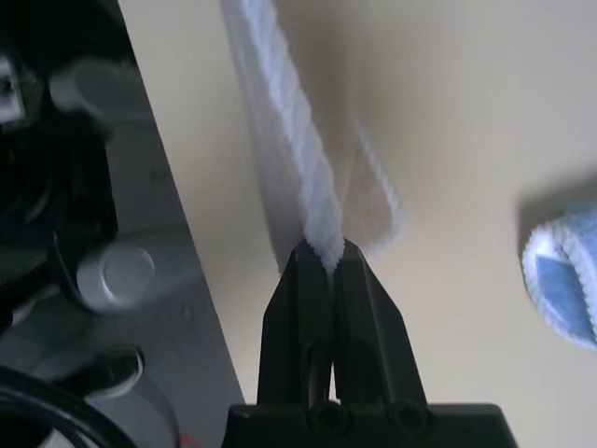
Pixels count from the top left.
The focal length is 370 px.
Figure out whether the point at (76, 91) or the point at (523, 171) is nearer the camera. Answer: the point at (523, 171)
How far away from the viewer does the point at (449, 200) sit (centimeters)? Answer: about 27.0 cm
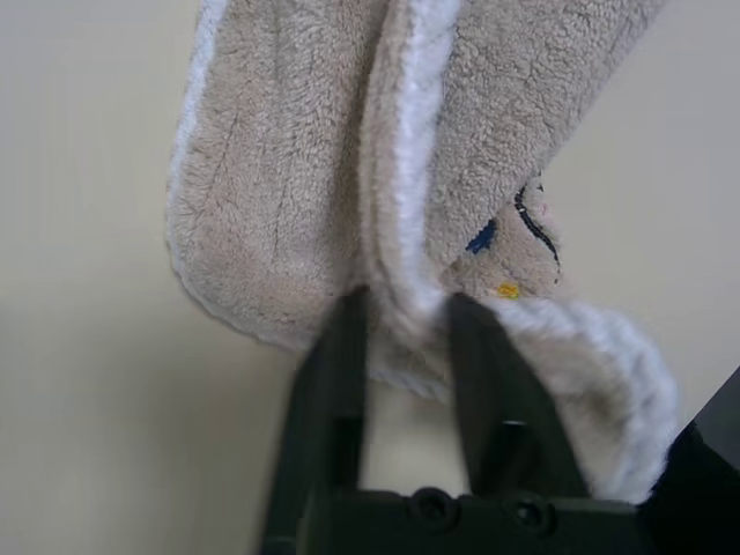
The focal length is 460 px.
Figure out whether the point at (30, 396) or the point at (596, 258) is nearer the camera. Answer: the point at (596, 258)
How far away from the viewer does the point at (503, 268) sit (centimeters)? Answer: about 13.2 cm
